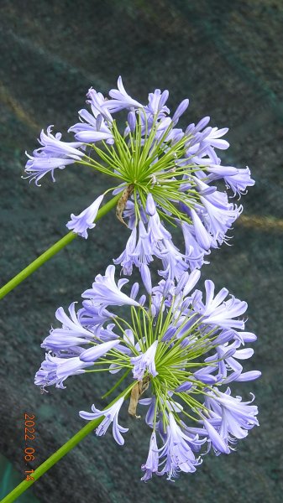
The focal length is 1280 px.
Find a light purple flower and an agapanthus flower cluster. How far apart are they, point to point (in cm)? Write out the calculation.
Light purple flower: at (177, 452), depth ≈ 95.4 cm
Agapanthus flower cluster: at (149, 176), depth ≈ 98.4 cm
Offset in the image plane ≈ 20.9 cm
Depth offset = 98.4 − 95.4 = 3.0 cm
Straight-line distance = √(offset in the image plane² + depth offset²) = √(20.9² + 3.0²) = 21.1 cm
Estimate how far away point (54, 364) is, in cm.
95.1
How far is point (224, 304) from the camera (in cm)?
98.5
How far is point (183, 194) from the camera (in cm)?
99.8
